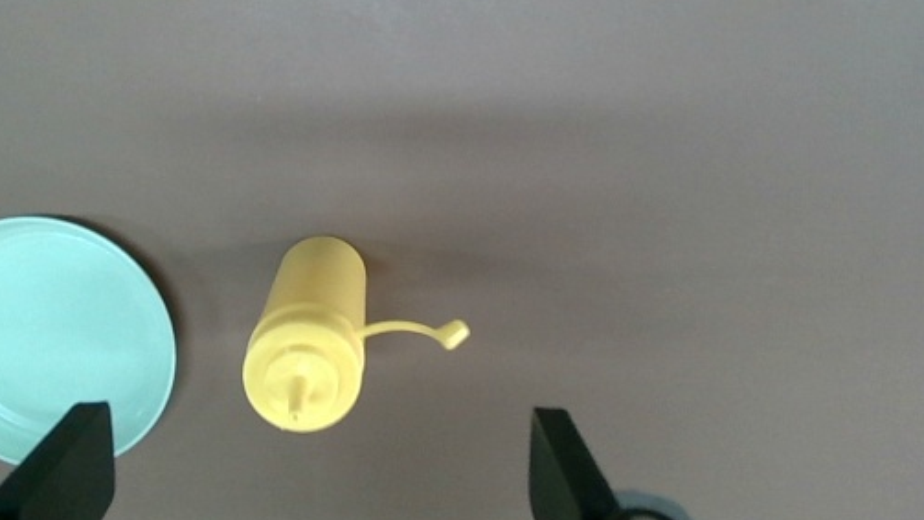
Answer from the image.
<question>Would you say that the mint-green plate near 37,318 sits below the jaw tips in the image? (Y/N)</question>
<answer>N.</answer>
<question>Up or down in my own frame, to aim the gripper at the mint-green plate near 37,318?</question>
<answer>down</answer>
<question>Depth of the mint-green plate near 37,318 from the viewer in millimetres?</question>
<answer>535</answer>
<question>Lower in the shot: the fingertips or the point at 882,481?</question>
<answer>The point at 882,481.</answer>
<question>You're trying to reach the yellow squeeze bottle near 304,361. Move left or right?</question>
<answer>left</answer>
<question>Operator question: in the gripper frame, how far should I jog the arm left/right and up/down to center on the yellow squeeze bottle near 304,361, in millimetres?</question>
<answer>left: 23, down: 59</answer>
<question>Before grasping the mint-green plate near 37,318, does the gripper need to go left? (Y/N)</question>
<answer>Y.</answer>
